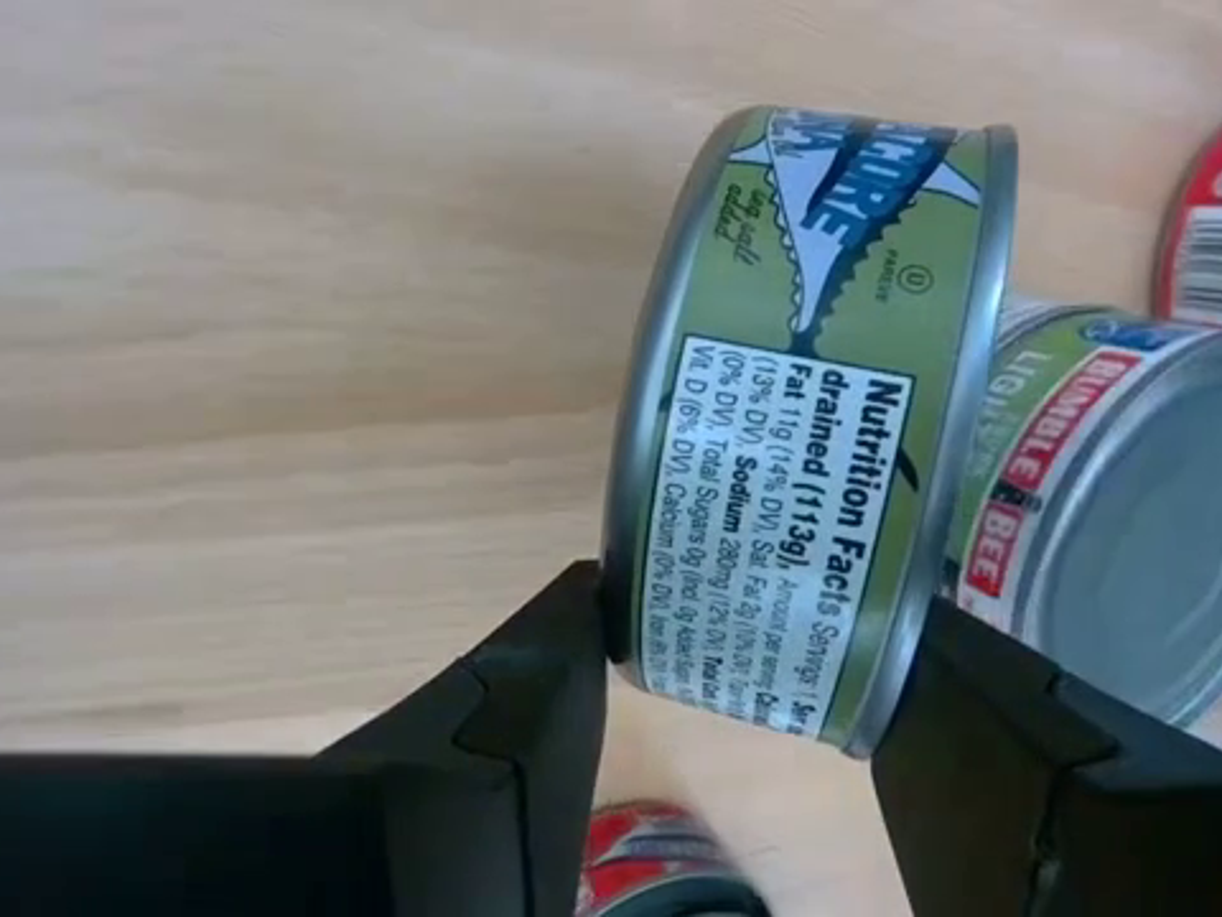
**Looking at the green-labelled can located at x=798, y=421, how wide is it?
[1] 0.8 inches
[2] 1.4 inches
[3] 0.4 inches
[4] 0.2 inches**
[2] 1.4 inches

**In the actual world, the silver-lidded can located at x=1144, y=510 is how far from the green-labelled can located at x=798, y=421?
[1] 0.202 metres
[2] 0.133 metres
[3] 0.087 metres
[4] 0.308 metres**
[3] 0.087 metres

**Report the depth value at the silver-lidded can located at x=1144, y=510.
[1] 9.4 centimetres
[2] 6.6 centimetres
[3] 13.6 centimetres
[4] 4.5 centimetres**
[3] 13.6 centimetres

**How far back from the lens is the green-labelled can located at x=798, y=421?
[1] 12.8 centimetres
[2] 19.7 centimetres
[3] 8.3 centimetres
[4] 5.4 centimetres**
[3] 8.3 centimetres

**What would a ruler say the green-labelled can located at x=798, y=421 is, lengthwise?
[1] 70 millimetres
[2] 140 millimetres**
[1] 70 millimetres

